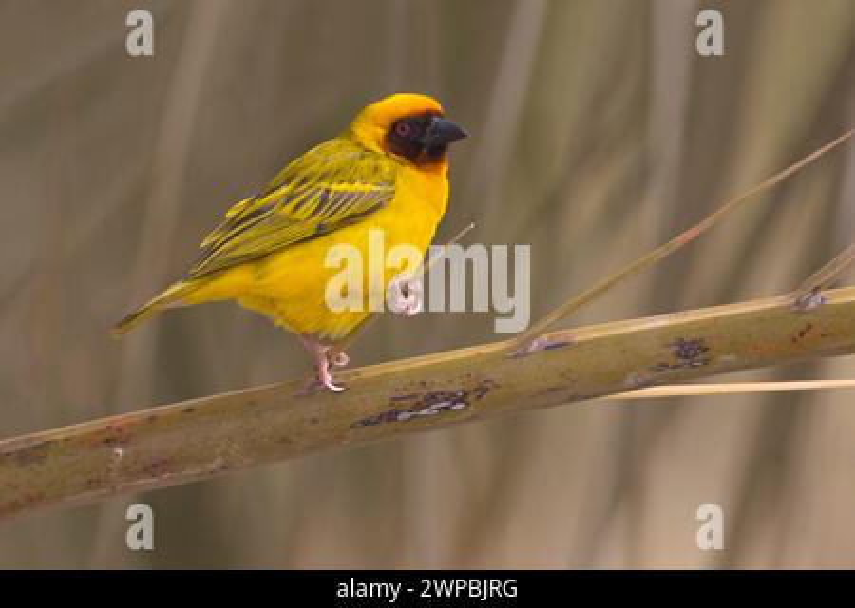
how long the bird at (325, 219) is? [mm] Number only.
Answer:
127
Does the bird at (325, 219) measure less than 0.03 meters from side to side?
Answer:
No.
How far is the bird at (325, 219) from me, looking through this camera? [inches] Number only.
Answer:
23.4
